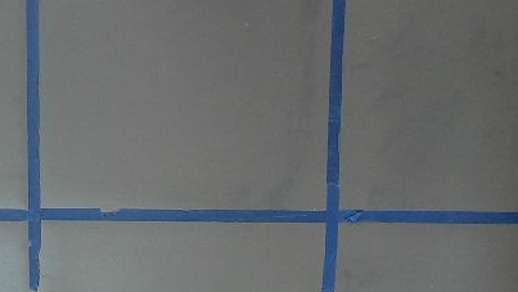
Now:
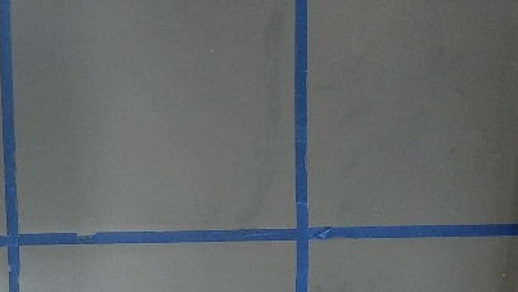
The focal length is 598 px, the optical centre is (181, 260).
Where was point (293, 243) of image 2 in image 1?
[323, 226]
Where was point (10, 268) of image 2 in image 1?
[31, 243]
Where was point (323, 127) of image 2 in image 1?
[357, 107]
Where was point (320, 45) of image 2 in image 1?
[358, 22]
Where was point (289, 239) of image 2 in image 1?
[319, 222]
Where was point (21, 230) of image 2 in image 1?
[43, 205]
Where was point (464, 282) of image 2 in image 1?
[495, 270]
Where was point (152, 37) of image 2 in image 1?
[185, 9]
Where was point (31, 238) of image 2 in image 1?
[53, 213]
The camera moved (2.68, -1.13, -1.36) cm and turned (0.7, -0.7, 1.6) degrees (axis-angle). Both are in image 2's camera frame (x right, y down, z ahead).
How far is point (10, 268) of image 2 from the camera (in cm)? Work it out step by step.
Match in image 1: (31, 243)
Lens distortion: small
With the camera's turn undone = (31, 243) rotated by (-0.7, 0.7, -1.6) degrees = (38, 254)
Parallax in x = 38 - 10 = 28 px
Pixels from centre = 38 - 181 = -143 px
Depth = (focal length · move right - pixels from centre · move ahead) / parallax = (598 · 2.68 - (-143) · (-1.36)) / 28 = (1602.64 - 194.48) / 28 = 1408.16 / 28 = 50.3 cm
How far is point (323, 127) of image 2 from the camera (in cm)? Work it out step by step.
Match in image 1: (357, 107)
Lens distortion: small
With the camera's turn undone = (357, 107) rotated by (-0.7, 0.7, -1.6) degrees = (360, 109)
Parallax in x = 360 - 323 = 37 px
Pixels from centre = 360 - 181 = 179 px
Depth = (focal length · move right - pixels from centre · move ahead) / parallax = (598 · 2.68 - 179 · (-1.36)) / 37 = (1602.64 - (-243.44)) / 37 = 1846.08 / 37 = 49.9 cm
